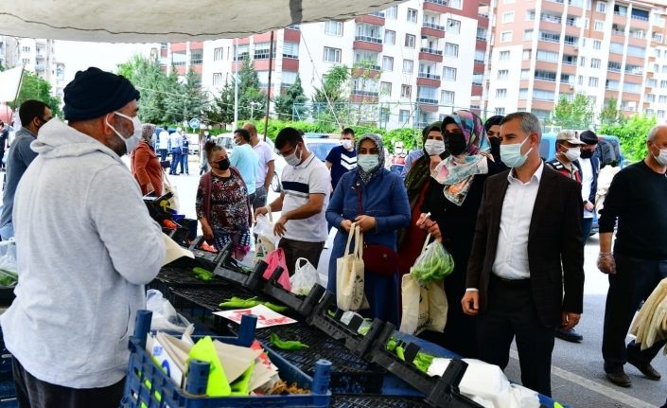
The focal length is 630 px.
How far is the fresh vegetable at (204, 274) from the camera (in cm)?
349.4
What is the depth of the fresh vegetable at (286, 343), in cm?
235.2
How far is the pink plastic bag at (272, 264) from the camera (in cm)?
440.6
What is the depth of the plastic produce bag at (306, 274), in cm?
388.9
